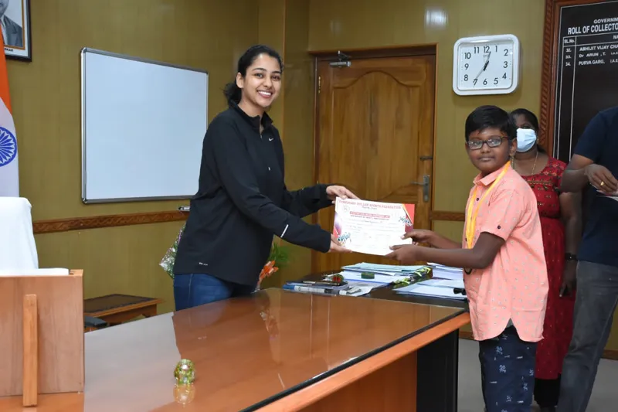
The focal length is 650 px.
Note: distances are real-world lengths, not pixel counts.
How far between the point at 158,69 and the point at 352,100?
5.77 ft

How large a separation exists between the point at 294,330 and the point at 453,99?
138 inches

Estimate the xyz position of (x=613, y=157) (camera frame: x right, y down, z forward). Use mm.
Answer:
(1249, -199, 2652)

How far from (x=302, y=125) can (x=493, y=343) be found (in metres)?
3.74

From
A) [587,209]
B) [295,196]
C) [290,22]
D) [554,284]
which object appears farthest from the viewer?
[290,22]

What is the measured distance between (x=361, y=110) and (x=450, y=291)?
3.18 m

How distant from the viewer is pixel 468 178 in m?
4.89

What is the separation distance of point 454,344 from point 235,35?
12.1ft

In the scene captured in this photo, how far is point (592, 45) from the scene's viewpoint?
173 inches

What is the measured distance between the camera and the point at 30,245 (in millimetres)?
1404

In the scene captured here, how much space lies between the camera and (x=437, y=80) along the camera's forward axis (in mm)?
4984

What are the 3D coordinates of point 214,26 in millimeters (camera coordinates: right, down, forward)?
(-726, -1375, 4965)

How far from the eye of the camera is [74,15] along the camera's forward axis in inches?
150

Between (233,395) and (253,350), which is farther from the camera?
(253,350)

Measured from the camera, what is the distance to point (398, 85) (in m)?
5.28

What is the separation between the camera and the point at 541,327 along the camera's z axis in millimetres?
2014

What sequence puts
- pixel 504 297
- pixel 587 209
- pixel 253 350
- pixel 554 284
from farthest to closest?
pixel 587 209 > pixel 554 284 > pixel 504 297 > pixel 253 350

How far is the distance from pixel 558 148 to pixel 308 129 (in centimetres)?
209

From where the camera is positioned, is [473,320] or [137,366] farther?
[473,320]

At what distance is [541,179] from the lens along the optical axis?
326 cm

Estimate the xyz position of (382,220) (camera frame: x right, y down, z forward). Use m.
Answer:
(0.25, 0.05, 2.17)

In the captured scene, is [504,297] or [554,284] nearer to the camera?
[504,297]

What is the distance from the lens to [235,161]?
2.14m
